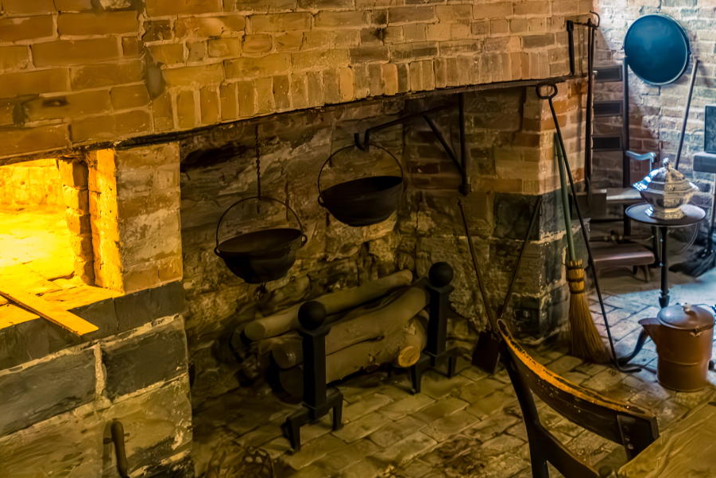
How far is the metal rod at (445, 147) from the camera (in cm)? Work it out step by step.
Edge pixels: (426, 115), (466, 181)
Real span ≈ 41.7 cm
Span in pixels = √((466 - 426)² + (181 - 115)²) = 77 px
Focal length ≈ 850 px
Distance from the camera = focal length × real span / span in pixels = 850 × 41.7 / 77 = 460.3 cm
